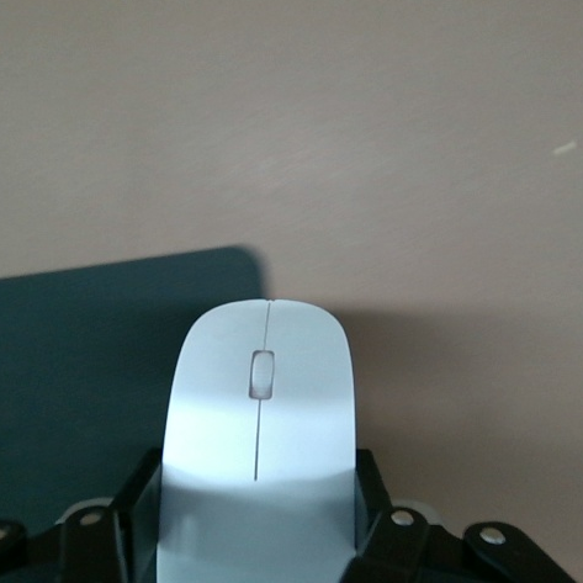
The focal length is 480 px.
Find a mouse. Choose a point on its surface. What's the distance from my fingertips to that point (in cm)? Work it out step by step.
Where the fingertips would meet: pixel (258, 473), depth ≈ 16.4 cm
Mouse: pixel (258, 454), depth ≈ 13.9 cm
Ahead = object depth − fingertip depth = 13.9 − 16.4 = -2.5 cm
Right of the fingertips ≈ 0.1 cm
Down from the fingertips ≈ -1.5 cm
Distance = √(ahead² + right² + down²) = √((-2.5)² + 0.1² + (-1.5)²) = 2.9 cm
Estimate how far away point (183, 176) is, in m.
0.190
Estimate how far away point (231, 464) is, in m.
0.139
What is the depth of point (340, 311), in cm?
19.2
